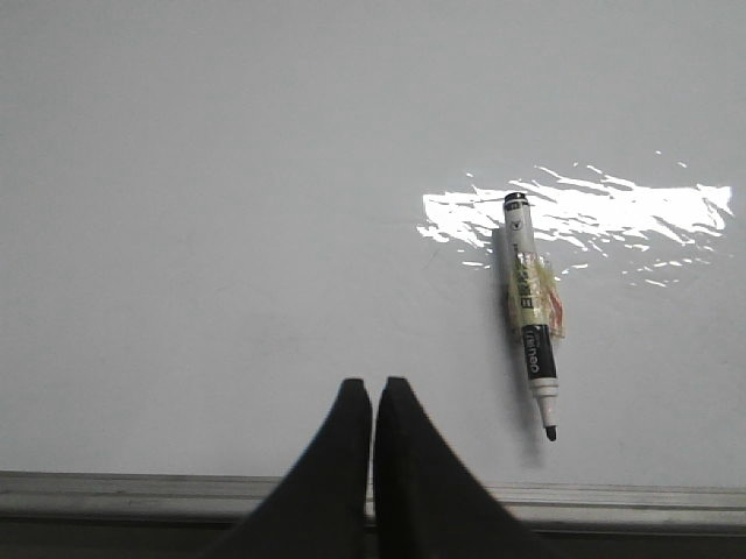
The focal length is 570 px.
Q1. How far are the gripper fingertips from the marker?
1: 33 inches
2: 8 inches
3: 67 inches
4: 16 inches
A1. 2

